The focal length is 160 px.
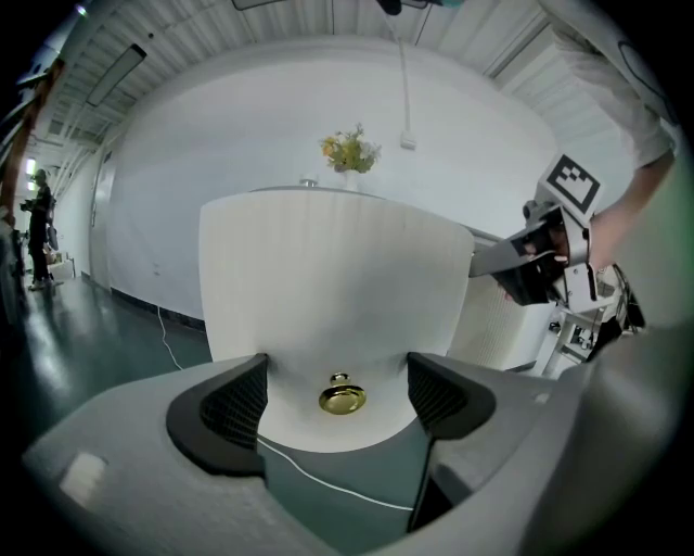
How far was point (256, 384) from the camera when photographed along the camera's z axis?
8.2 cm

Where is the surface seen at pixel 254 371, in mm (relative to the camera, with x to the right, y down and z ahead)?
(-53, 56, 81)

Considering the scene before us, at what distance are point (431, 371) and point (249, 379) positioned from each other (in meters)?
0.10

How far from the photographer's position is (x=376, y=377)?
10.2 cm

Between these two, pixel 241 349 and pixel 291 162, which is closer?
pixel 241 349

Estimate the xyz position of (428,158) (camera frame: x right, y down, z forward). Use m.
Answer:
(0.501, -0.705, 0.793)

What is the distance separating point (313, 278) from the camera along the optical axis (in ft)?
0.30

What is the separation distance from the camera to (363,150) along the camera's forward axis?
48.0cm

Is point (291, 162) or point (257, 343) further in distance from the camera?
point (291, 162)

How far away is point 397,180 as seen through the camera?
809mm

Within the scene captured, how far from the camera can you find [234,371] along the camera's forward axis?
6.9 centimetres

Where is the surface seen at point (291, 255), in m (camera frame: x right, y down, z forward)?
(-0.030, -0.011, 0.089)

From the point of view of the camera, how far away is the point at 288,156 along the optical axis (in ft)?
2.55

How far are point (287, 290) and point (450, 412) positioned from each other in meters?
0.11

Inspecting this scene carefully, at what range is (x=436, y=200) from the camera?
2.727ft

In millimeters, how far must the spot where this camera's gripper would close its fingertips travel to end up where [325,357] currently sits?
24

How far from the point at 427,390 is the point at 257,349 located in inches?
4.43

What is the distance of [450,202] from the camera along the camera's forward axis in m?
0.83

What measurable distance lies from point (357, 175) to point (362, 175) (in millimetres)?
295

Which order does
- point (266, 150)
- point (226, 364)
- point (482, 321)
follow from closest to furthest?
point (226, 364) → point (482, 321) → point (266, 150)

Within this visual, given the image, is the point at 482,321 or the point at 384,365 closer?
the point at 384,365

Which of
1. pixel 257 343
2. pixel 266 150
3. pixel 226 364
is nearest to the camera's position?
pixel 226 364

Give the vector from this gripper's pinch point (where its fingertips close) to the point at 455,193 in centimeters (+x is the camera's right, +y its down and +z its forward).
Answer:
(67.0, -55.4, 71.8)

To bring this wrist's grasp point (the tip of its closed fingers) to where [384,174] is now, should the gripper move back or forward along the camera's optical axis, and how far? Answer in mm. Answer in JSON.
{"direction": "forward", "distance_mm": 693}

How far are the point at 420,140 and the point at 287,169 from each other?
806 millimetres

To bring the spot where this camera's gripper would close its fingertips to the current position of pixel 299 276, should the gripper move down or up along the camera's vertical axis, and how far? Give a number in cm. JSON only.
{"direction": "up", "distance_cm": 5.3}

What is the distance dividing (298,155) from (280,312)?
99.8 centimetres
